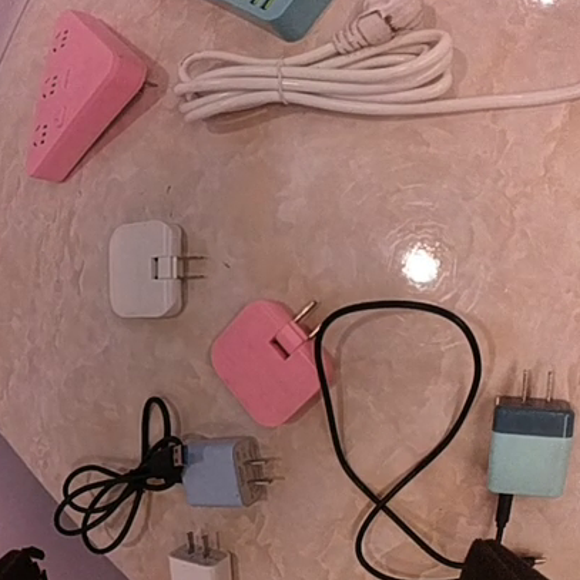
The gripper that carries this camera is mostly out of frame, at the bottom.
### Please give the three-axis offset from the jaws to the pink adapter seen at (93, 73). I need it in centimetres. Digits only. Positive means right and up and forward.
(-11, 11, 30)

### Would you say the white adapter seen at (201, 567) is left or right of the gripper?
left

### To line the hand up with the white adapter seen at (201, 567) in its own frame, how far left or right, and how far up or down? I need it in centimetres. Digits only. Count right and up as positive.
(-3, -19)

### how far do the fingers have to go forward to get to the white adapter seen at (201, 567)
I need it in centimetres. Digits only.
15

